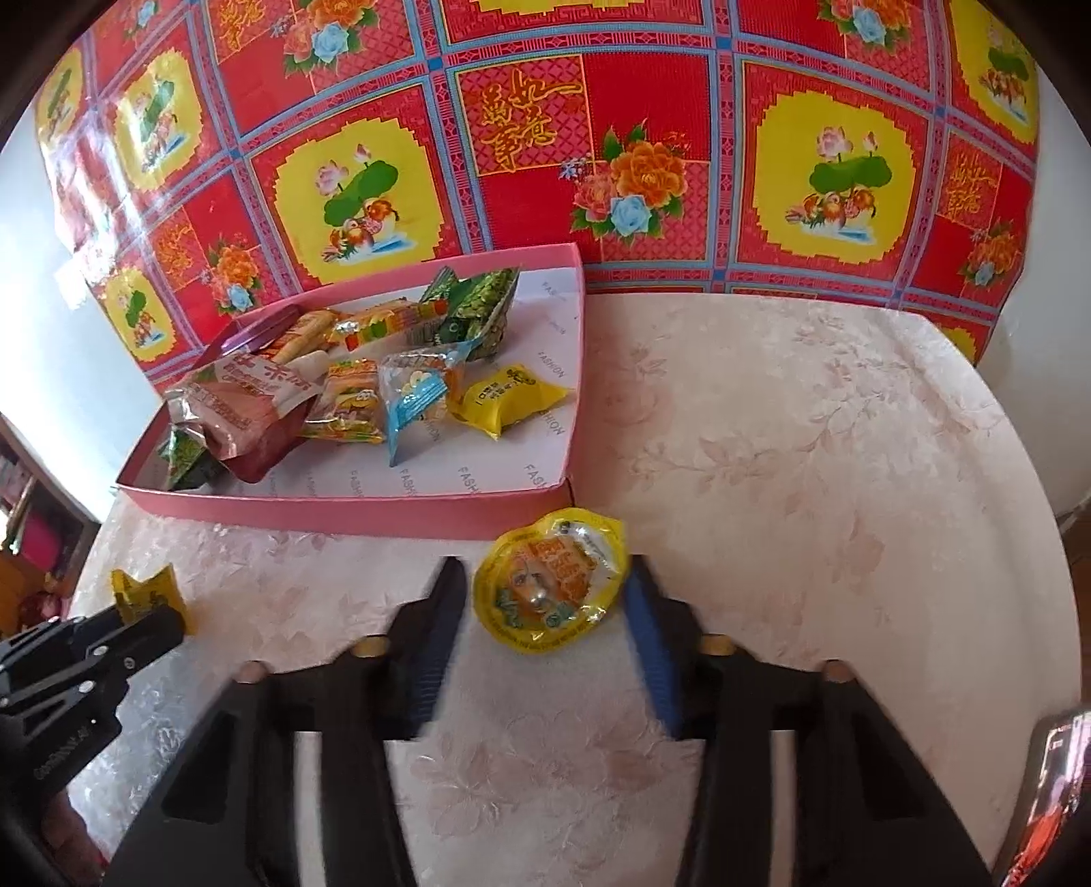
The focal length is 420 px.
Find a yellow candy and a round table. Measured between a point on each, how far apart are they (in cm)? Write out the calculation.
Yellow candy: pixel (512, 398), depth ≈ 16.2 cm
Round table: pixel (819, 444), depth ≈ 14.9 cm
Gap in the image plane ≈ 12.9 cm
Depth gap = 16.2 - 14.9 = 1.3 cm
Distance = sqrt(gap in the image plane^2 + depth gap^2) = sqrt(12.9^2 + 1.3^2) = 13.0 cm
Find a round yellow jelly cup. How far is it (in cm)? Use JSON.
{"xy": [551, 589], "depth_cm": 11.1}
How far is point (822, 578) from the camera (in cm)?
11.5
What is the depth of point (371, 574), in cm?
14.0
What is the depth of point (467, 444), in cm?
17.2
